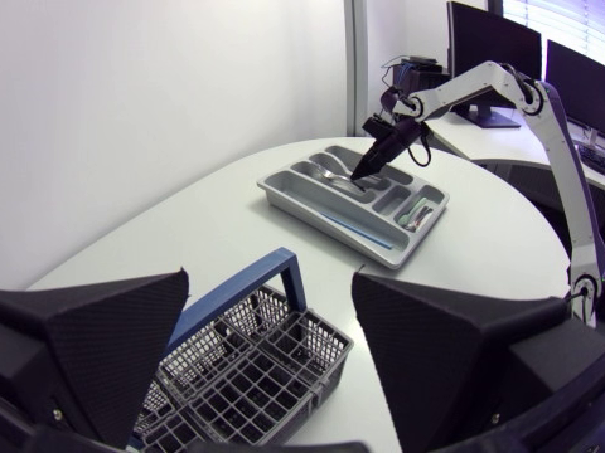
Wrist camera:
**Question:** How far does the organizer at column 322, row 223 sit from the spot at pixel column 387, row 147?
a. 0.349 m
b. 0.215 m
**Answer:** b.

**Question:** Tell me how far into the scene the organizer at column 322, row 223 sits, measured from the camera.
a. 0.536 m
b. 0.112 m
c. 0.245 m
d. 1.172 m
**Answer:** a.

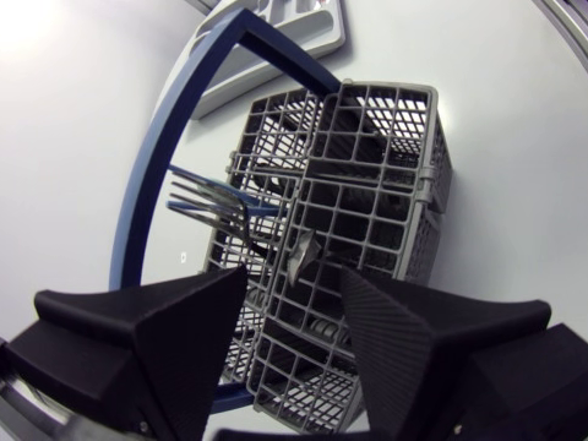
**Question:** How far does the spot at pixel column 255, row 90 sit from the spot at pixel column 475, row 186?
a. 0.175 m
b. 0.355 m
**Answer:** b.

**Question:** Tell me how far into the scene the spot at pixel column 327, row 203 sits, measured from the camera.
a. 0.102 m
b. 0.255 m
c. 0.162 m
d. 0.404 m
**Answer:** c.

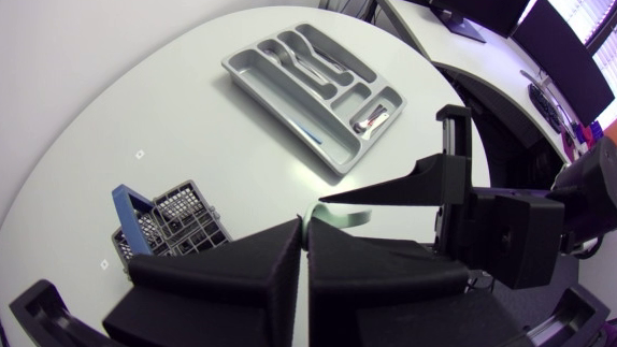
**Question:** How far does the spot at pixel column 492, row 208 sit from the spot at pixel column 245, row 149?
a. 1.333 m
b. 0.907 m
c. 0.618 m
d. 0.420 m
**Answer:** d.

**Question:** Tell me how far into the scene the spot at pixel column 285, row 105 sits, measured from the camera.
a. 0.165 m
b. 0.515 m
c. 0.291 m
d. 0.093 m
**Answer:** b.

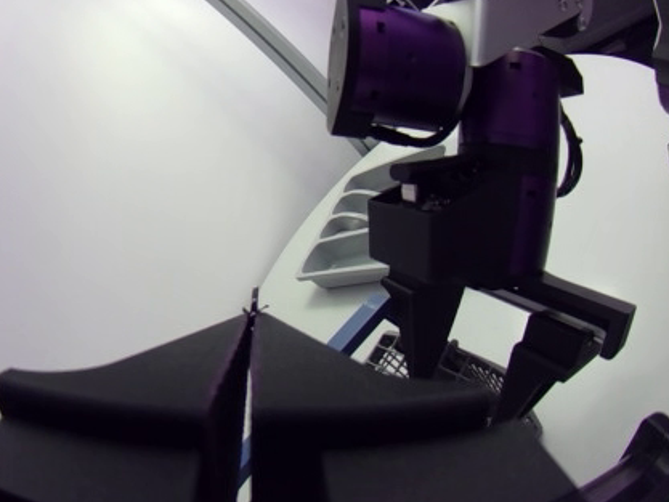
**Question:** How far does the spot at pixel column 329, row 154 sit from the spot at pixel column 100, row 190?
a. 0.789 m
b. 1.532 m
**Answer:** a.

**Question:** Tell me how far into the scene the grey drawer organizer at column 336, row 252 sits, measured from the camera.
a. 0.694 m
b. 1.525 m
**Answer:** a.

